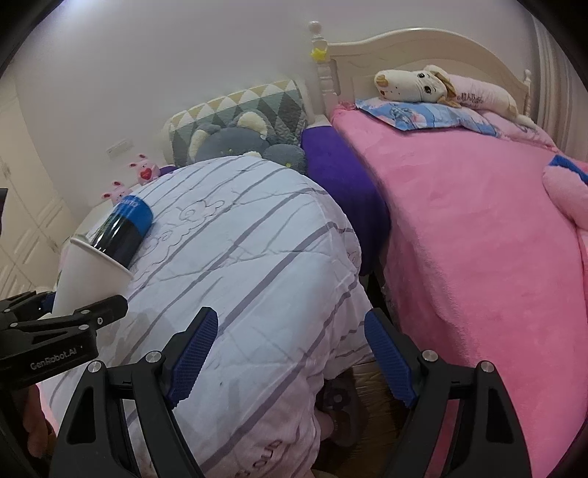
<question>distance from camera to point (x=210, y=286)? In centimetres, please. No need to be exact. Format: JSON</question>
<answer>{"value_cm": 20}</answer>
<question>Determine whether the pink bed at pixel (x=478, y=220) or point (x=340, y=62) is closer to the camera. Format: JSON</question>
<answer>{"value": "pink bed at pixel (x=478, y=220)"}</answer>
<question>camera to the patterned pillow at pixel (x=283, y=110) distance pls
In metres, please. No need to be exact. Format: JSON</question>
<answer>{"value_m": 0.85}</answer>
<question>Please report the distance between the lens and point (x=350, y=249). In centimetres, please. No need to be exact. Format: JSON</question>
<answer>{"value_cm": 36}</answer>
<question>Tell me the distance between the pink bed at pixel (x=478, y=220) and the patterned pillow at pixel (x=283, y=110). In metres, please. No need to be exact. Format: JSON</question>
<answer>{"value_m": 0.85}</answer>
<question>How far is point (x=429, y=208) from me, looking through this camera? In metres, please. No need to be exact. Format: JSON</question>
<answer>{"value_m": 0.43}</answer>
